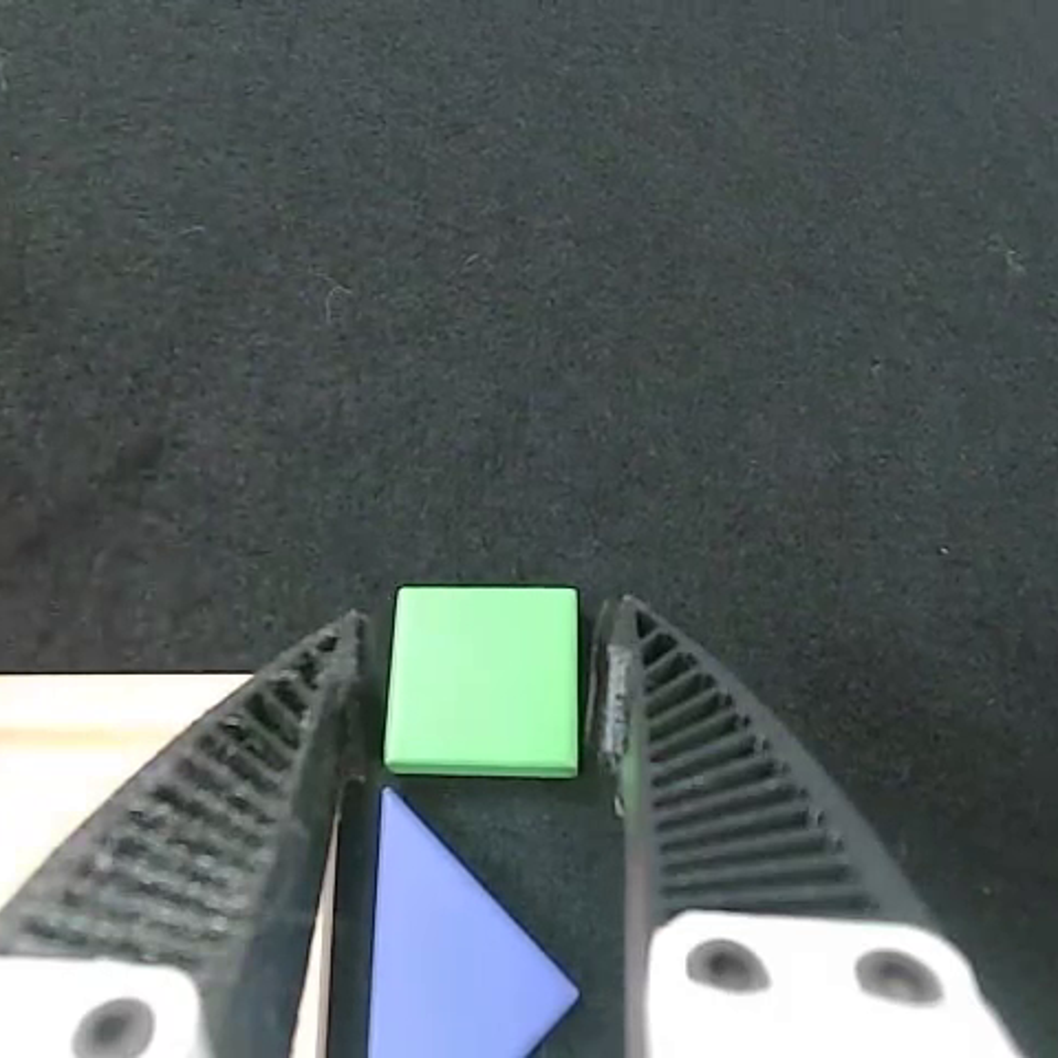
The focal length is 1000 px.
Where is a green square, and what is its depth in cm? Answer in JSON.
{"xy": [481, 679], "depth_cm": 18.6}
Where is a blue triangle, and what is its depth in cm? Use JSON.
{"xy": [452, 946], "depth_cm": 17.1}
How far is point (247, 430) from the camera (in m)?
0.226
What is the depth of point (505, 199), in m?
0.255
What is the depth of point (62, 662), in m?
0.203
